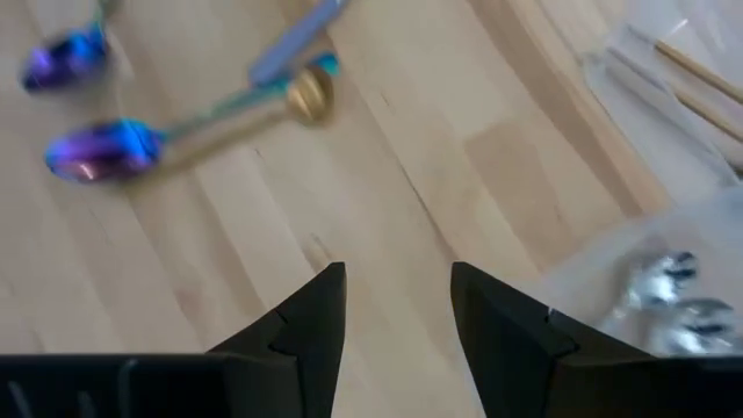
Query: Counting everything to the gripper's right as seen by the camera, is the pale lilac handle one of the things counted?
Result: No
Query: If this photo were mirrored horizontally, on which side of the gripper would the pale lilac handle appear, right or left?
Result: Right
